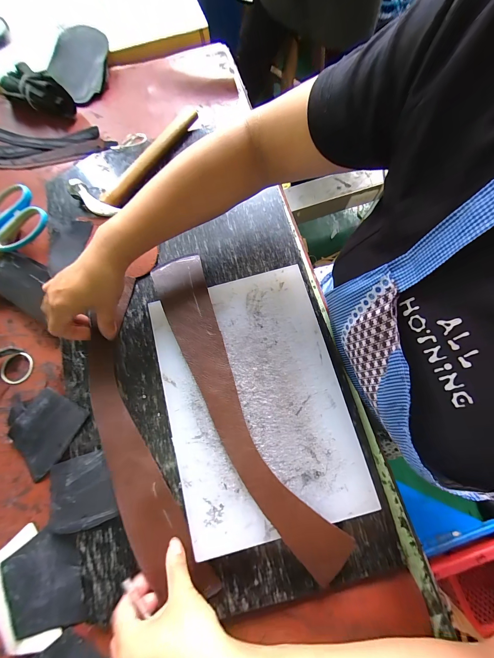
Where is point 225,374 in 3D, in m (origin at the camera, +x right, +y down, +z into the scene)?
(-0.026, 0.054, 0.309)

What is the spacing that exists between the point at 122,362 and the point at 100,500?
0.16 metres

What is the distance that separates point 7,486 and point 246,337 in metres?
0.36

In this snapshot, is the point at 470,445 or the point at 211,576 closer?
the point at 470,445

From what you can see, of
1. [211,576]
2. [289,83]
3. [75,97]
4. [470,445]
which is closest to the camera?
[470,445]

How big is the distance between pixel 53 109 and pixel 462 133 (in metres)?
0.61

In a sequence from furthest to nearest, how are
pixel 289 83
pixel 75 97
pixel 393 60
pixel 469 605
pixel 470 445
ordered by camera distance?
pixel 289 83, pixel 469 605, pixel 75 97, pixel 470 445, pixel 393 60

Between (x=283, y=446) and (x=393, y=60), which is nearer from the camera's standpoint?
(x=393, y=60)

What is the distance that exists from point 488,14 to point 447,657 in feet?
1.34

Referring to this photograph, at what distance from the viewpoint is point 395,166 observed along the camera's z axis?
199 mm

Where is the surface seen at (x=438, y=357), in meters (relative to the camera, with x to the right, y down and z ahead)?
(0.148, 0.022, 0.201)

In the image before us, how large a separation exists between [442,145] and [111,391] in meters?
0.40

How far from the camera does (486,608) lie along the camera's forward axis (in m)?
0.56

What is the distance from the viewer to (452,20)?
0.487 ft

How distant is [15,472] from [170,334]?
0.888ft

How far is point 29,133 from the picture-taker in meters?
0.47

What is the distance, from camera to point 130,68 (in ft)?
1.64

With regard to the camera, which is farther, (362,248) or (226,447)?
(226,447)

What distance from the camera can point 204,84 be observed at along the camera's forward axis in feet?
1.57

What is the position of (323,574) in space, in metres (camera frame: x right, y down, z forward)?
(0.080, 0.256, 0.271)

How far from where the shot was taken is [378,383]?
0.25 m

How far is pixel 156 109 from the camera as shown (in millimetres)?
493

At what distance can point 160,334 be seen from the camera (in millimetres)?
325
